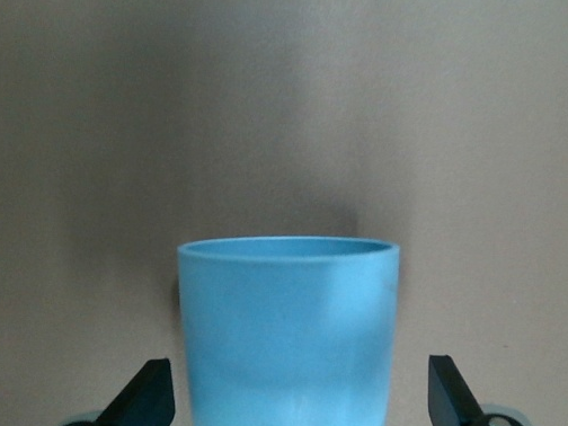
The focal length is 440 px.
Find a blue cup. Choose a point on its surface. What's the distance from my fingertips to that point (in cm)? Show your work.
Where the fingertips would meet: at (301, 383), depth ~ 16.4 cm
Blue cup: at (289, 316), depth ~ 14.3 cm
Forward = object depth - fingertip depth = 14.3 - 16.4 = -2.1 cm
Right of the fingertips ~ -0.3 cm
Down from the fingertips ~ -3.0 cm
Distance = sqrt(forward**2 + right**2 + down**2) = sqrt((-2.1)**2 + (-0.3)**2 + (-3.0)**2) = 3.7 cm
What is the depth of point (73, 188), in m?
0.194
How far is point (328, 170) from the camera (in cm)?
21.1
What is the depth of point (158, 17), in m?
0.205
